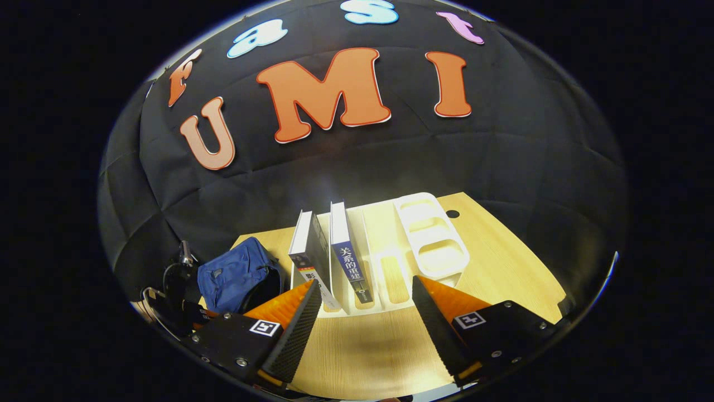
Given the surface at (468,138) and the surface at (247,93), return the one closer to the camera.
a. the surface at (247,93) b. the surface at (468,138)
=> a
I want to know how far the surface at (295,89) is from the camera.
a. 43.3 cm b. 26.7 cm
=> b
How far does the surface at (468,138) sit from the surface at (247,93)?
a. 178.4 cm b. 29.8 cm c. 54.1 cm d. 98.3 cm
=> c
